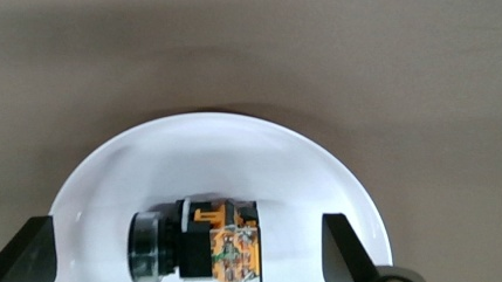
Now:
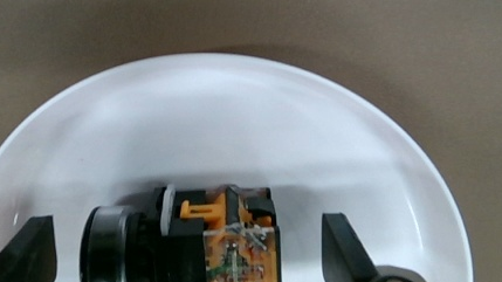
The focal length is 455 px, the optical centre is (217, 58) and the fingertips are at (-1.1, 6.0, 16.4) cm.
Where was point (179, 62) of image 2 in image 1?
[196, 117]
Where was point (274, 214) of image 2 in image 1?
[257, 219]
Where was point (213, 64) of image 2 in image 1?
[219, 118]
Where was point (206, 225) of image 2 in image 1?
[212, 225]
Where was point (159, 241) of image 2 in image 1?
[180, 236]
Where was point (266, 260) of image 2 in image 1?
[251, 250]
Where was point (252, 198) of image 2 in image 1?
[243, 208]
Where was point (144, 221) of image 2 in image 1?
[170, 223]
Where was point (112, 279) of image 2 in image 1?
[149, 261]
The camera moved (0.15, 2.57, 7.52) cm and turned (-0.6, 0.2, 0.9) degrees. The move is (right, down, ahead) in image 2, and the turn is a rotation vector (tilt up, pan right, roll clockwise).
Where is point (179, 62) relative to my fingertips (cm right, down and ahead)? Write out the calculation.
Match in image 1: (196, 117)
Lens distortion: small
Without the rotation = (196, 117) rotated by (0.6, -0.2, -0.9) degrees = (195, 113)
Disparity in y = 113 − 62 = 51 px
Pixels from centre = 113 − 58 = 55 px
Depth = (focal length × move down − pixels from centre × move ahead) / disparity = (455 × 2.57 − 55 × 7.52) / 51 = (1169.35 − 413.6) / 51 = 755.75 / 51 = 14.8 cm
Right of the camera = (x − centre x) × depth / focal length = (179 − 217) × 14.8 / 455 = -1.2 cm
Down from the camera = (y − centre y) × depth / focal length = (62 − 58) × 14.8 / 455 = 0.1 cm
Offset = (right, down, depth) − fingertips = (-1.2, 0.1, 14.8) − (-1.1, 6.0, 16.4) = (-0.1, -5.9, -1.6) cm
Would closing now pinch that exact spot? no
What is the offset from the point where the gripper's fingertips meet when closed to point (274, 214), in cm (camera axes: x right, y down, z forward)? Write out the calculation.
Match in image 1: (257, 219)
Lens distortion: small
Without the rotation = (257, 219) rotated by (0.6, -0.2, -0.9) degrees = (258, 213)
Disparity in x = 258 − 274 = -16 px
Pixels from centre = 258 − 217 = 41 px
Depth = (focal length × move right − pixels from centre × move ahead) / disparity = (455 × 0.15 − 41 × 7.52) / (-16) = (68.25 − 308.32) / (-16) = -240.07 / (-16) = 15.0 cm
Right of the camera = (x − centre x) × depth / focal length = (274 − 217) × 15.0 / 455 = 1.9 cm
Down from the camera = (y − centre y) × depth / focal length = (214 − 58) × 15.0 / 455 = 5.1 cm
Offset = (right, down, depth) − fingertips = (1.9, 5.1, 15.0) − (-1.1, 6.0, 16.4) = (3.0, -0.9, -1.4) cm
Would closing now pinch that exact spot? maybe
